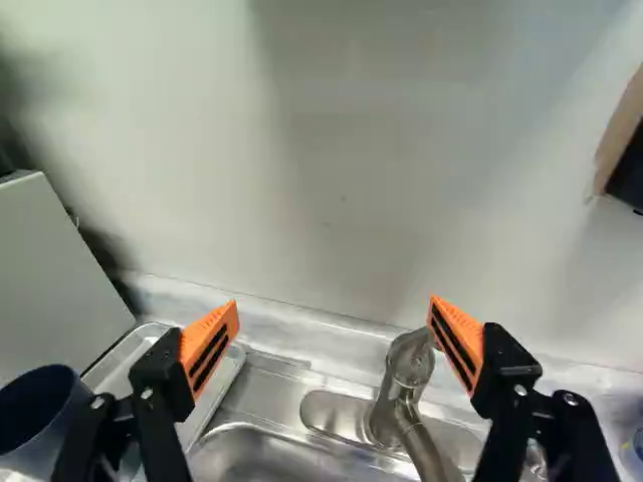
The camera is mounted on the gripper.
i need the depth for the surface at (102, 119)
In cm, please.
31.1 centimeters
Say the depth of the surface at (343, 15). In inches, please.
7.8 inches
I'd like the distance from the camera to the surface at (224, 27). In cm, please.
22.3 centimeters
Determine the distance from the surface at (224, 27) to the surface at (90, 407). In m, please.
0.302 meters
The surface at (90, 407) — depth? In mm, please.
97 millimeters
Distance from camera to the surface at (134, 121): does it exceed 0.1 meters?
yes
